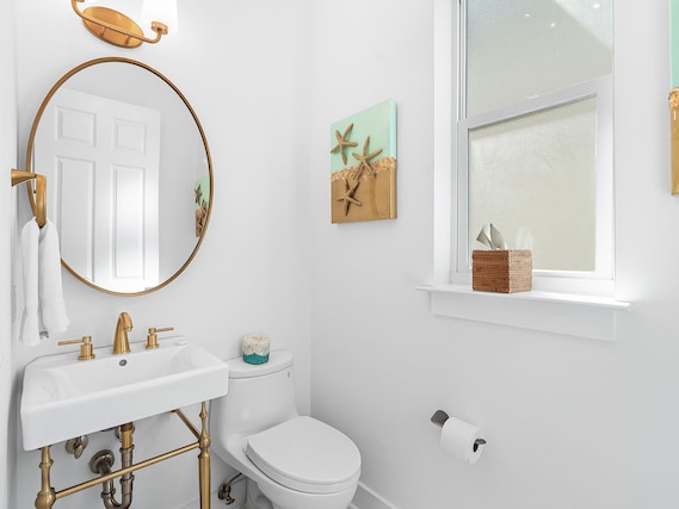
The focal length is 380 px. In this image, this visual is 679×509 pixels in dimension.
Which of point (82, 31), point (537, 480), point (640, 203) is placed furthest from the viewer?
point (82, 31)

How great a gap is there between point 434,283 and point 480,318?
0.76 ft

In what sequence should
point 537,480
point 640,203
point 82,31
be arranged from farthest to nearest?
point 82,31
point 537,480
point 640,203

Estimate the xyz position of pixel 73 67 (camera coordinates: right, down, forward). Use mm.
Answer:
(-958, -676, 1405)

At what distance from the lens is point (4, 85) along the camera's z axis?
750mm

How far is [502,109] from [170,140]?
131 centimetres

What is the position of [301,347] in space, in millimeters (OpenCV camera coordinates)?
(-200, 494, 2033)

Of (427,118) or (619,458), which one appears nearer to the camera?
(619,458)

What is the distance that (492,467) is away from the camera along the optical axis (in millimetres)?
1279

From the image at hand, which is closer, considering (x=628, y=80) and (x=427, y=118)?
(x=628, y=80)

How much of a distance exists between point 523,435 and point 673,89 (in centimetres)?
104

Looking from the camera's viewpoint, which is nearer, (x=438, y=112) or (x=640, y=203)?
(x=640, y=203)

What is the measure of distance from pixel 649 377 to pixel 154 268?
5.46 ft

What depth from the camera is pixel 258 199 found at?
6.12ft

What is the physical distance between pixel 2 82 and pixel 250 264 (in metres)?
1.20

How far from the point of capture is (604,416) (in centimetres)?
102

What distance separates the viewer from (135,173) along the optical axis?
153cm

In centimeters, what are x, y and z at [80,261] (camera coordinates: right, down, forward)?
(-93, 3, 141)

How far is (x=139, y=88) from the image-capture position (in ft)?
5.01

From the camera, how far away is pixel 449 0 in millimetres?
1500

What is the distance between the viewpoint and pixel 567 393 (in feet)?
3.58

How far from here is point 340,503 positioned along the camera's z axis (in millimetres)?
1309

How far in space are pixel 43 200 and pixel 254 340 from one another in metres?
0.96
